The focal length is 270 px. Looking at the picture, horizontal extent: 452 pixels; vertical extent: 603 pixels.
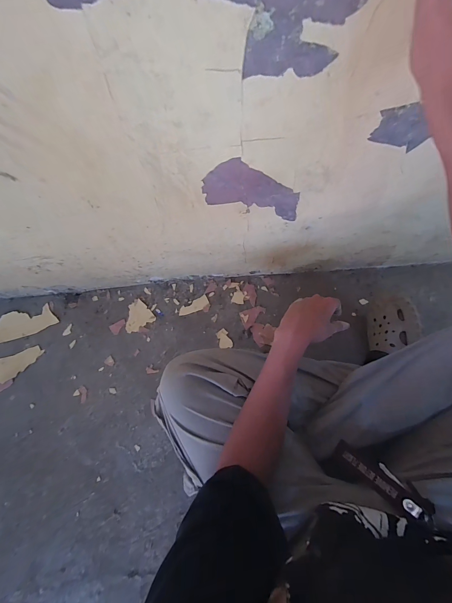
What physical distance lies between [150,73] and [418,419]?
615mm

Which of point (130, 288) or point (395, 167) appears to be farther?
point (130, 288)

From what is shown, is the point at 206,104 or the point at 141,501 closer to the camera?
the point at 206,104

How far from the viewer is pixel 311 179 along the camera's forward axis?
40.1cm

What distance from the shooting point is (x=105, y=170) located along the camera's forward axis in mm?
365

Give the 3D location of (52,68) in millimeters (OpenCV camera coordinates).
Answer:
(-157, -211, 245)

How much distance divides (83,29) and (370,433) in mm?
648

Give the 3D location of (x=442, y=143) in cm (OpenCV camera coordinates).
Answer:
(18.5, -13.5, 23.1)

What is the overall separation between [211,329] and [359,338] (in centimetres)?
38.4

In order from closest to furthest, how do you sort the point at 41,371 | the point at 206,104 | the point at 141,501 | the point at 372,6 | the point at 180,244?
the point at 372,6, the point at 206,104, the point at 180,244, the point at 141,501, the point at 41,371

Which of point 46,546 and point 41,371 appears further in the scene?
point 41,371

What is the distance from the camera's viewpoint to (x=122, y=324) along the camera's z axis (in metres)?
0.740

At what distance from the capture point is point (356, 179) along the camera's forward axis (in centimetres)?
41.2

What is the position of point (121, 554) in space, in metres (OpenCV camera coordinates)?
(-0.227, 0.551, 0.588)

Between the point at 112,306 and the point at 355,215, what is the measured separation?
63.7 cm

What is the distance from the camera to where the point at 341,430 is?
1.634 ft

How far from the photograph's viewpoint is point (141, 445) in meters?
0.650

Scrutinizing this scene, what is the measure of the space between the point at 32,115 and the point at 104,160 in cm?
8.0

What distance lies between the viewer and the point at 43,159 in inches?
13.41

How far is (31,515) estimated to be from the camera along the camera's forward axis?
635 millimetres

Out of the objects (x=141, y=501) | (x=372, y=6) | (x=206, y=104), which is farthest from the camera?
(x=141, y=501)

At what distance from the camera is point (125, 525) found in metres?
0.605

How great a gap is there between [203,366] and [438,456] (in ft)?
1.313
